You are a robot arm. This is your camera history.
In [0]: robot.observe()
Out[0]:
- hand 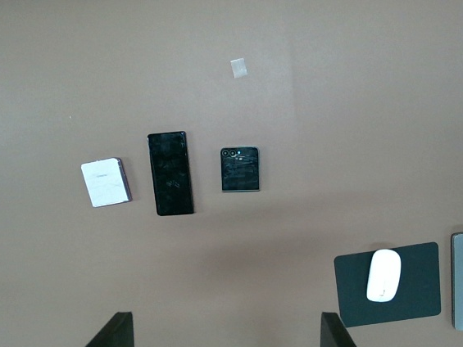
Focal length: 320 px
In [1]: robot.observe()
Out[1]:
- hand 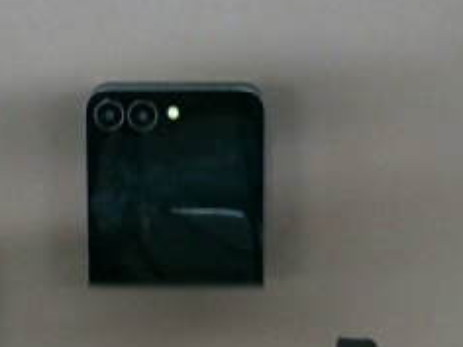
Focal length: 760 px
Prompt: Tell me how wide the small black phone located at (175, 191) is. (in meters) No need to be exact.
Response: roughly 0.07 m

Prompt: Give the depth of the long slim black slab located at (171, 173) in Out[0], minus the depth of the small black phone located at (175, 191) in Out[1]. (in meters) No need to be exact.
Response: 0.30 m

